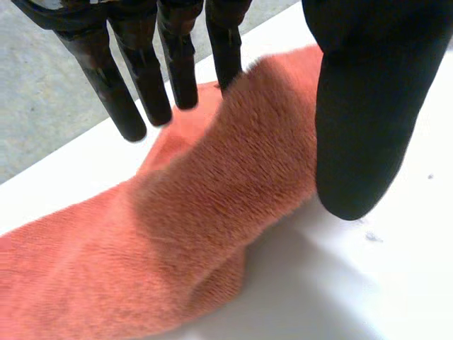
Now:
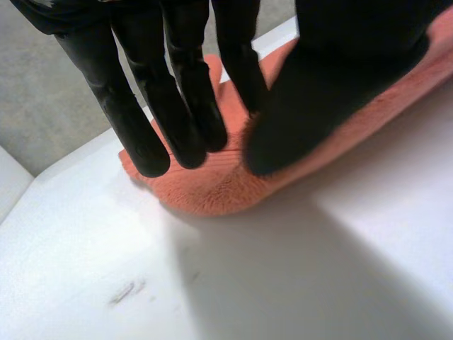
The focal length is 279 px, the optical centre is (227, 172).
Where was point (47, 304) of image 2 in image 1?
out of view
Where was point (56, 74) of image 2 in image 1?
out of view
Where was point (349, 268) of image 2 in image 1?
out of view
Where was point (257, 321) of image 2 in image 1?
out of view
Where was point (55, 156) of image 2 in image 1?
out of view
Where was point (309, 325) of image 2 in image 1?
out of view
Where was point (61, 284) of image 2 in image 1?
out of view
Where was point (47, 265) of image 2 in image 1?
out of view
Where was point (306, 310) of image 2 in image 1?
out of view
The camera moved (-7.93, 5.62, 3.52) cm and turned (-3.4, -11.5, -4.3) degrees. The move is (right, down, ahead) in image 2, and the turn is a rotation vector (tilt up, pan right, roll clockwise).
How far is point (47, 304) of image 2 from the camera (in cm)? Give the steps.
Match in image 1: out of view, so can't triangulate
Depth by eye ≈ 21.5 cm
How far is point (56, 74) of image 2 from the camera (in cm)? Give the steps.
Match in image 1: out of view, so can't triangulate
Depth by eye ≈ 60.0 cm
